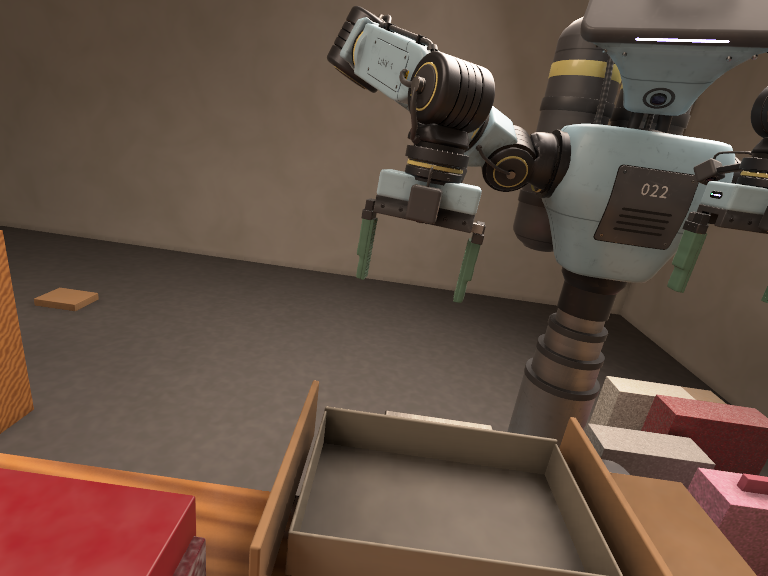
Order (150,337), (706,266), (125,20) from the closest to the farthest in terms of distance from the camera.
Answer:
(150,337), (706,266), (125,20)

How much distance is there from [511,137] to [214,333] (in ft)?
6.28

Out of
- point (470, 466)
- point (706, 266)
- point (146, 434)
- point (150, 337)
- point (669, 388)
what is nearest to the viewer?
point (470, 466)

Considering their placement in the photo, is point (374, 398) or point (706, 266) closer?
point (374, 398)

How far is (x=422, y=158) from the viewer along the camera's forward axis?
1.420 ft

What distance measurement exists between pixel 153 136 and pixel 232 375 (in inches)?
87.01

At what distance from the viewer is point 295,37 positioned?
283.7 cm

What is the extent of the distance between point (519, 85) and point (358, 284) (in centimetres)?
180.8

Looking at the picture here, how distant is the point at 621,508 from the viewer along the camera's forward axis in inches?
15.00

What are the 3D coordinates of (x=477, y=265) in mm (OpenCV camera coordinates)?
(742, -179, 3311)

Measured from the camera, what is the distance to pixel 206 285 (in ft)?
9.16

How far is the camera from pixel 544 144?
744 mm

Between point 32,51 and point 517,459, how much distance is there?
4058mm

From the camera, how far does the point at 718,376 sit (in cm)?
234.6

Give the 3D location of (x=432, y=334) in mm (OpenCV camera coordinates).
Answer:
(297, 285, 2553)

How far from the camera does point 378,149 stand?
3054 mm

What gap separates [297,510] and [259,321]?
7.056 ft

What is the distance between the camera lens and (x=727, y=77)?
2.60 meters

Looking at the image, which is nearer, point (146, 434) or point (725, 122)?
point (146, 434)

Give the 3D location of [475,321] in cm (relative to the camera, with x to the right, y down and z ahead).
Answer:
(62.3, 22.8, 284.1)

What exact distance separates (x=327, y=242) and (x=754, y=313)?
2682 mm

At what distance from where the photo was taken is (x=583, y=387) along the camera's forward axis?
2.950 feet

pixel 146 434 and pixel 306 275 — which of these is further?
pixel 306 275
